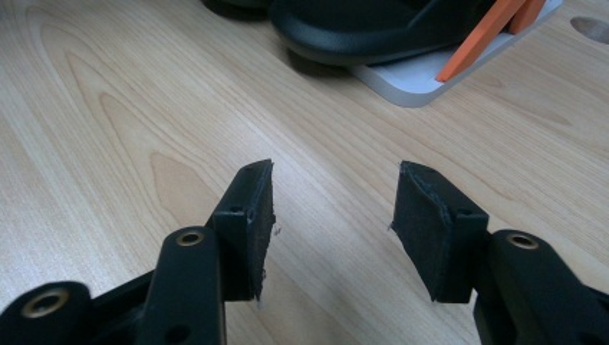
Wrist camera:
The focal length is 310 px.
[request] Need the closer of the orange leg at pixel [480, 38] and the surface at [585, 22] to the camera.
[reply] the orange leg at pixel [480, 38]
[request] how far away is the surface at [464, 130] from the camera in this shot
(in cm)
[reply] 19.8 centimeters
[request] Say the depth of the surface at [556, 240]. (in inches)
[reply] 6.2 inches
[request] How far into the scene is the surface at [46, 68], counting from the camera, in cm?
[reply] 19.2 centimeters
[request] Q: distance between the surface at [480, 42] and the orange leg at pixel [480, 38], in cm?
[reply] 0.6 centimeters
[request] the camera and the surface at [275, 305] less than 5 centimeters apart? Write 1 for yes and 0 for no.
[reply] 0
